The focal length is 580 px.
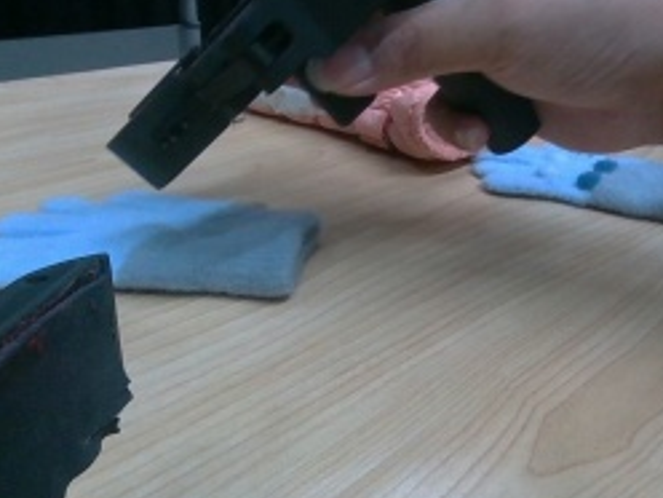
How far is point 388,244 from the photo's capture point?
25.9 cm

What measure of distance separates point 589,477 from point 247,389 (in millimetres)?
102

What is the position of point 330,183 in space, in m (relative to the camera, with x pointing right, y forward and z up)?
(0.000, 0.313, 0.035)

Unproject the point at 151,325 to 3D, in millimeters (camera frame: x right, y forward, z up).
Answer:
(-64, 205, -27)

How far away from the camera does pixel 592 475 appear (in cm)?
15.5

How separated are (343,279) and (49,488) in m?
0.165

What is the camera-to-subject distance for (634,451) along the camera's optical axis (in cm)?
16.3

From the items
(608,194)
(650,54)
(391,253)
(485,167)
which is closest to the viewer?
(650,54)

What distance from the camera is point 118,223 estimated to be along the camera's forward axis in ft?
0.823

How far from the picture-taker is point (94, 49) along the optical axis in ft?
4.636

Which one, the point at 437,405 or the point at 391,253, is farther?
the point at 391,253

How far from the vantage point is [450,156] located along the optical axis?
1.072ft

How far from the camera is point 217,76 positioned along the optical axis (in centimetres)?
18.7

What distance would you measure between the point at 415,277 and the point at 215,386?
0.317 ft

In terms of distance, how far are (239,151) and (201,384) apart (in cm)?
19.5

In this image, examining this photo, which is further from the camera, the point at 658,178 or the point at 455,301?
the point at 658,178

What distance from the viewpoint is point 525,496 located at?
14.9cm

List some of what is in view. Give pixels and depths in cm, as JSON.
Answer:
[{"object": "blue glove", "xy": [148, 244], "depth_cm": 23.2}]
